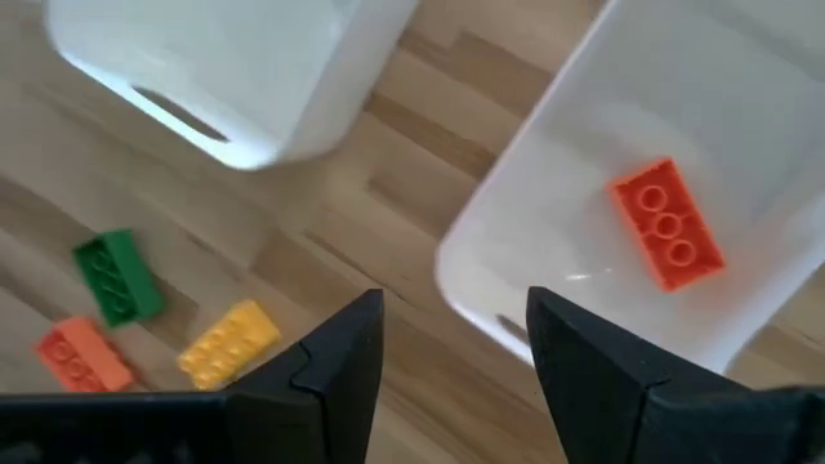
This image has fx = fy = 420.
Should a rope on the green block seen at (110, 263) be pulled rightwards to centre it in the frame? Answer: yes
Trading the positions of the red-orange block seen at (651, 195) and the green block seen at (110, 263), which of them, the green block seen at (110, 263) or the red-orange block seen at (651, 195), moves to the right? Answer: the green block
